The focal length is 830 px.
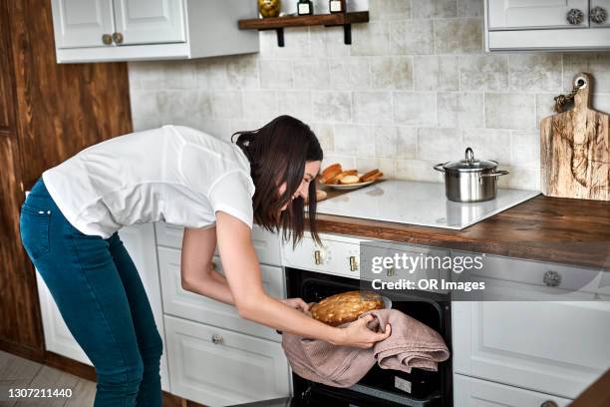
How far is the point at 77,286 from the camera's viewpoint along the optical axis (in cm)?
227

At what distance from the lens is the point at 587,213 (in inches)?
100

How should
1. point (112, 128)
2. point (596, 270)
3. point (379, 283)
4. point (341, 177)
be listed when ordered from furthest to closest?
point (112, 128)
point (341, 177)
point (379, 283)
point (596, 270)

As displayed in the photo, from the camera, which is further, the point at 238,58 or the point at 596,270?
the point at 238,58

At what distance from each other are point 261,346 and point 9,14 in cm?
180

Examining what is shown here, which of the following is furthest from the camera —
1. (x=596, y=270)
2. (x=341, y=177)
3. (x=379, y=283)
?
(x=341, y=177)

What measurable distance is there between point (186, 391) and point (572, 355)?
64.8 inches

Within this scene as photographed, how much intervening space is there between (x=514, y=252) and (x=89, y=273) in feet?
3.82

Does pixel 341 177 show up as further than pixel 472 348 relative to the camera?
Yes

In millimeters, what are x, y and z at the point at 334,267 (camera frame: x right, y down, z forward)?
(94, 206, 2654)

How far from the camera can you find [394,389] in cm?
256

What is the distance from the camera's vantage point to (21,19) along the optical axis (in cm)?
354

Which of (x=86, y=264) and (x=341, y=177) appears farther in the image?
(x=341, y=177)

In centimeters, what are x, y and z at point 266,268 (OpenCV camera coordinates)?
(-13, 23, 287)

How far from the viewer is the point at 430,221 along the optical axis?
2.52 meters

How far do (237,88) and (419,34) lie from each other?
93cm

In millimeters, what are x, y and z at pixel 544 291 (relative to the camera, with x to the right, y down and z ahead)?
(650, 239, 2250)

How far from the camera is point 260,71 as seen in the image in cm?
352

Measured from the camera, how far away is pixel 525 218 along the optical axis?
2527 millimetres

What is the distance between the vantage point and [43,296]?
12.4ft

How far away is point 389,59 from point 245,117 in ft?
2.56

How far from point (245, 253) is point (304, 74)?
60.1 inches

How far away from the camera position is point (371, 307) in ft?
7.93
